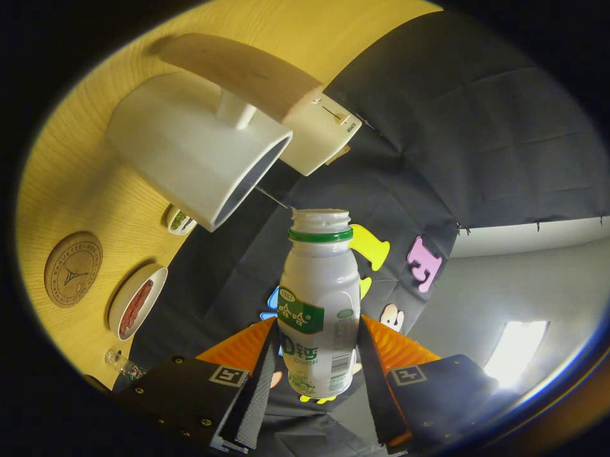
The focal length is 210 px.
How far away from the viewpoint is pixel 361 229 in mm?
918

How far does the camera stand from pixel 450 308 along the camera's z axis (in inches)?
55.00

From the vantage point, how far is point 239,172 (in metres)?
0.082

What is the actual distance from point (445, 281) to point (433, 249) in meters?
0.855

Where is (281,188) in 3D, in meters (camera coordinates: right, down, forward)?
(-0.093, -0.179, 0.792)

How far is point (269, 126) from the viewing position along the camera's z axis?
9.1 cm

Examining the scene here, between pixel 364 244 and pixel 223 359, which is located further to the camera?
pixel 364 244

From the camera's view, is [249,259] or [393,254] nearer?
[249,259]

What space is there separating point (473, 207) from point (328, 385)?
1534 millimetres

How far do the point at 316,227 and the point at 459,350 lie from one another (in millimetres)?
1894

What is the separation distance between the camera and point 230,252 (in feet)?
2.263

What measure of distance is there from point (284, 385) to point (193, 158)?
3.513 ft

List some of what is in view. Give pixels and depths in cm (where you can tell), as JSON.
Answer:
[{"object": "white box", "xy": [319, 136], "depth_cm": 43.3}, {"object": "white cup", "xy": [189, 148], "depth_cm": 7.6}, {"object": "white plastic bottle", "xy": [319, 304], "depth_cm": 10.0}, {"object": "yellow wooden table", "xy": [69, 191]}, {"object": "round brown coaster", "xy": [73, 268]}, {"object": "wooden handle", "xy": [239, 70]}]

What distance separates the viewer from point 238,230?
27.97 inches

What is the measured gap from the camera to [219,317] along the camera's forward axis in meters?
0.644

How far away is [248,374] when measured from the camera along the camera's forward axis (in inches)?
2.57

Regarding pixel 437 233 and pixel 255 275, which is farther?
pixel 437 233

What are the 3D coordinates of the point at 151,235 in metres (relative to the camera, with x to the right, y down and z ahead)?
(-0.243, 0.010, 0.263)
